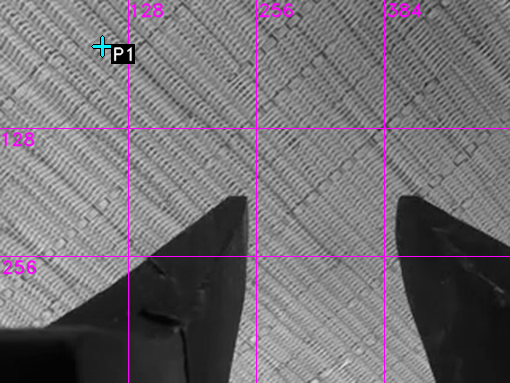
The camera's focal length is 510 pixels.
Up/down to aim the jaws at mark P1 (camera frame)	up
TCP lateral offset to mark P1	0.055 metres left
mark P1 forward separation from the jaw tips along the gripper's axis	0.026 metres
